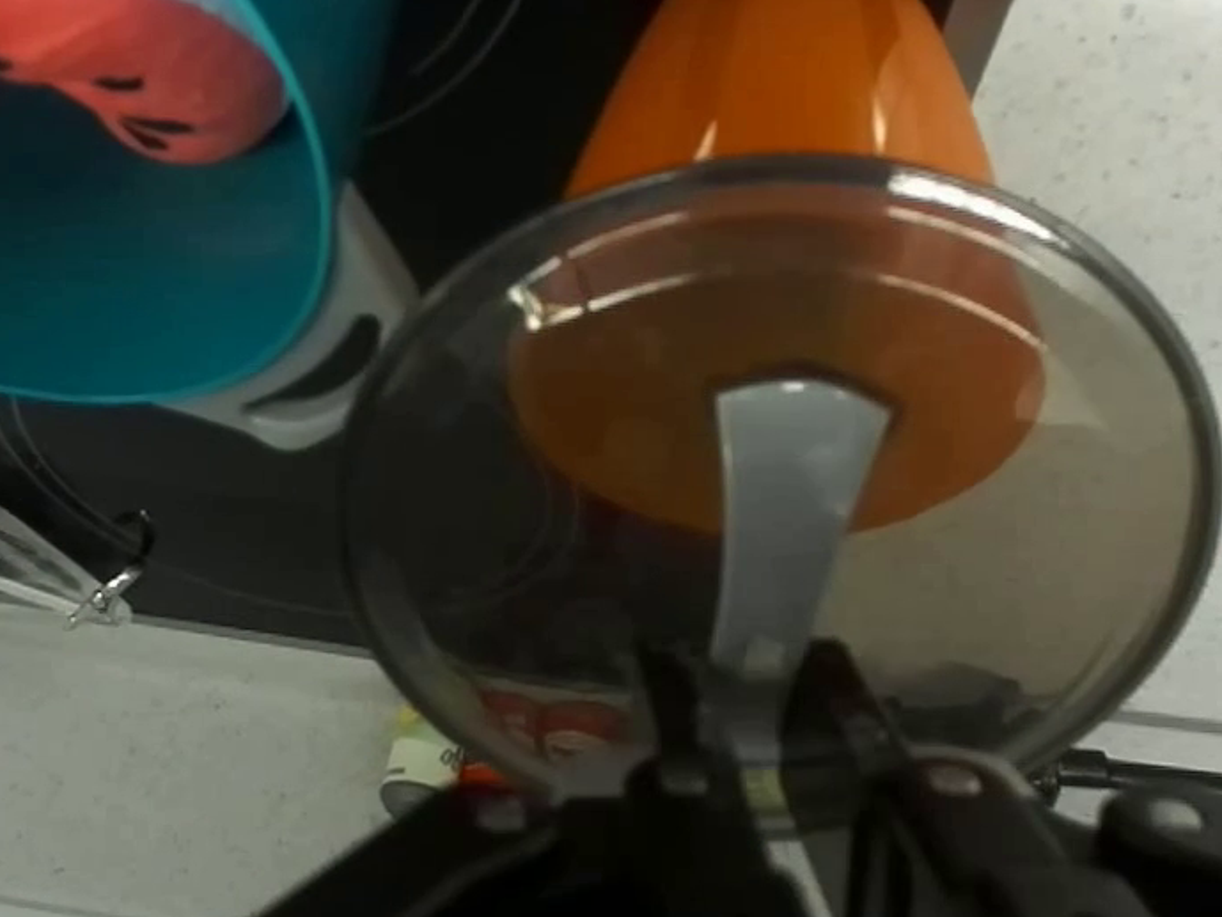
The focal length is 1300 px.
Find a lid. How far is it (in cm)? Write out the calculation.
Position in the image: (795, 382)
Edge pixels: (342, 494), (1216, 441)
Size in the image = √((1216 − 342)² + (494 − 441)²) = 876 px
Real size ≈ 9.8 cm
Depth = focal length × real size ÷ size in the image = 1300 × 9.8 ÷ 876 = 14.5 cm
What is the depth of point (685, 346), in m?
0.14
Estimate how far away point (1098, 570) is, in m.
0.15
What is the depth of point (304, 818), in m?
0.50
